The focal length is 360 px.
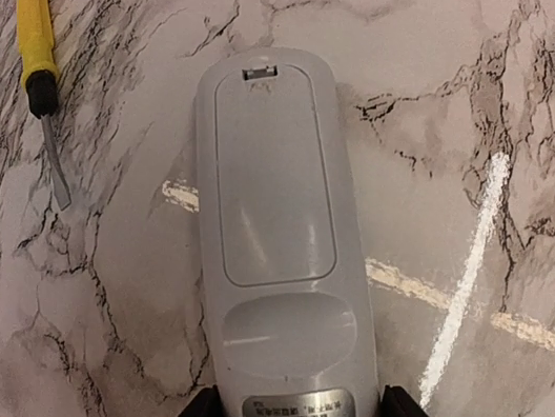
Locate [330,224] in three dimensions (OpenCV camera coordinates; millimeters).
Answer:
(13, 4, 89)

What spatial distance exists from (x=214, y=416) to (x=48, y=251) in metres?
0.10

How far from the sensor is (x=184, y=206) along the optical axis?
0.12 metres

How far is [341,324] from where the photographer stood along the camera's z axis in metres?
0.08

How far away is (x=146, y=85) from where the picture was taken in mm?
130

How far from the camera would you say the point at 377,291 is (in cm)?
10.4

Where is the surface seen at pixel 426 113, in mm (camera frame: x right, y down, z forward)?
(50, -33, 110)

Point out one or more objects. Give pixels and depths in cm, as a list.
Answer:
- white remote control [276, 246]: 8.7 cm

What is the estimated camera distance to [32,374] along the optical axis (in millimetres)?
119

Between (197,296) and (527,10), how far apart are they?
176 mm

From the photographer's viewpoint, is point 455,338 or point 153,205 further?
point 153,205

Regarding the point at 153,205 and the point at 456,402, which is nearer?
the point at 456,402

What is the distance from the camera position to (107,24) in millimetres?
141

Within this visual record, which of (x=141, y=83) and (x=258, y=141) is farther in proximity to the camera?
(x=141, y=83)

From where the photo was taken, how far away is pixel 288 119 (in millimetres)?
95

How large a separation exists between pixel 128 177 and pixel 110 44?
0.07 m

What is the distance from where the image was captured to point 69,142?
132 millimetres

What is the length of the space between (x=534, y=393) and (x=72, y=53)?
0.24m
